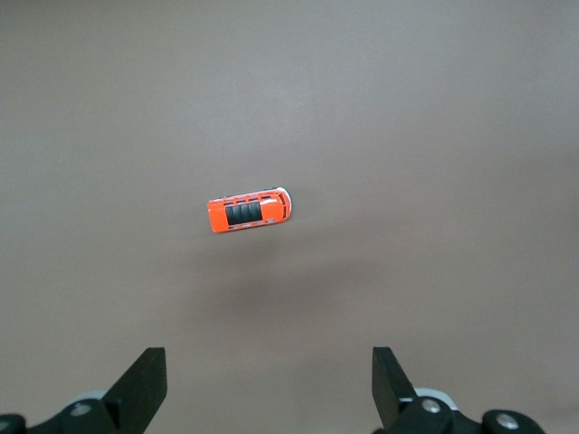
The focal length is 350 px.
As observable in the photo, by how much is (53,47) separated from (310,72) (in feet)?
1.243

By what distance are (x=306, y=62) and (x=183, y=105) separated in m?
0.196

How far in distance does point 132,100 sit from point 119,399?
0.511m

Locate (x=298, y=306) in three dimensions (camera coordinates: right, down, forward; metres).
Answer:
(0.010, 0.143, 0.587)

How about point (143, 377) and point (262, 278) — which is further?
point (262, 278)

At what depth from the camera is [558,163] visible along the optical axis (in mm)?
558

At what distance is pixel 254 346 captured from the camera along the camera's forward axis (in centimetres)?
59.8

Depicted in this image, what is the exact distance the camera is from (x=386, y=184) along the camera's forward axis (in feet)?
1.827

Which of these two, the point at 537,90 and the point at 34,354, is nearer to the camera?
the point at 537,90

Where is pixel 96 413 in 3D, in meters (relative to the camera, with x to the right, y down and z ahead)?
(-0.057, 0.056, 0.102)

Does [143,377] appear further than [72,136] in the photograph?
No

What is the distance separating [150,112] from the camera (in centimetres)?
52.9

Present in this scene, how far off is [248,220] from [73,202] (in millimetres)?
286

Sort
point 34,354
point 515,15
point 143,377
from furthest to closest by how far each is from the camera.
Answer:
point 34,354, point 515,15, point 143,377

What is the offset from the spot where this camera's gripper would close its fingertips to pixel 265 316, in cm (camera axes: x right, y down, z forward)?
(-3.5, 9.8, 42.5)

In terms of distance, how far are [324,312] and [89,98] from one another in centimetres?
49.9

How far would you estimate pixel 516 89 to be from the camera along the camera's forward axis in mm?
537

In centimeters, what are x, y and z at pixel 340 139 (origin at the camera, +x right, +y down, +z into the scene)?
(7.5, -12.6, 54.3)

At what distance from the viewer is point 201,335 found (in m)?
0.592

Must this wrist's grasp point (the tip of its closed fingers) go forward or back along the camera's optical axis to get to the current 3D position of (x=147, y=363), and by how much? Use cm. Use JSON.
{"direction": "back", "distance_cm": 3.0}

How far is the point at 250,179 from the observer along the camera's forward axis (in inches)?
21.66

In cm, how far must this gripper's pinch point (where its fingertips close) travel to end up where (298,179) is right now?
40.9

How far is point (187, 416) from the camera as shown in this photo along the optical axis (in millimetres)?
618

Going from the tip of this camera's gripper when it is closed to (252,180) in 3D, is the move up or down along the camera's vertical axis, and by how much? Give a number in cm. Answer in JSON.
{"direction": "up", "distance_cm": 12.6}

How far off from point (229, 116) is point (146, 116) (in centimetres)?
12.6

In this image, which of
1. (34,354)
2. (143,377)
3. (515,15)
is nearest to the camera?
(143,377)

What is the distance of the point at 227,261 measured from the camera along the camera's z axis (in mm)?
572
